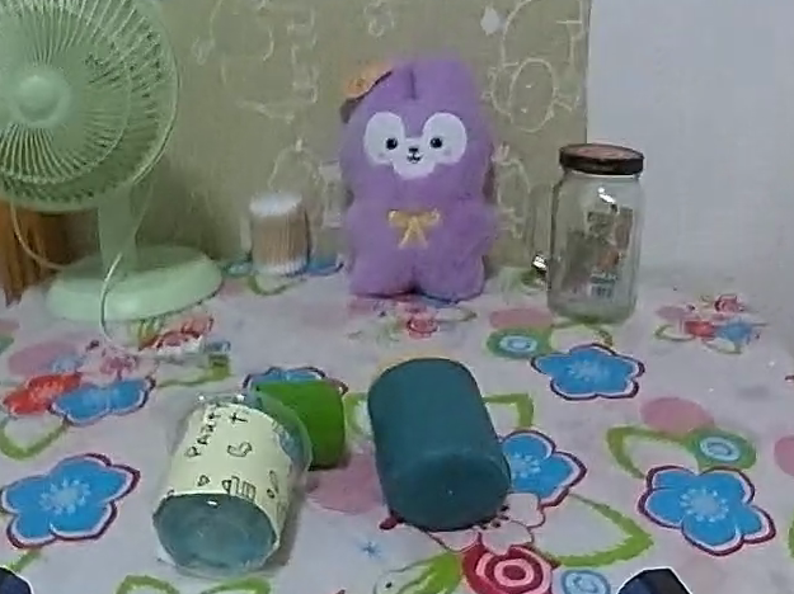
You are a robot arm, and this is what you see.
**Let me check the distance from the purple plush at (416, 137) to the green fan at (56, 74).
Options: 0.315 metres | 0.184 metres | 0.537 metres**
0.315 metres

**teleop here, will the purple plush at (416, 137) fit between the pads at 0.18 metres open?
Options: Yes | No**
Yes

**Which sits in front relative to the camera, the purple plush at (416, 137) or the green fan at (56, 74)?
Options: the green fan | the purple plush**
the green fan

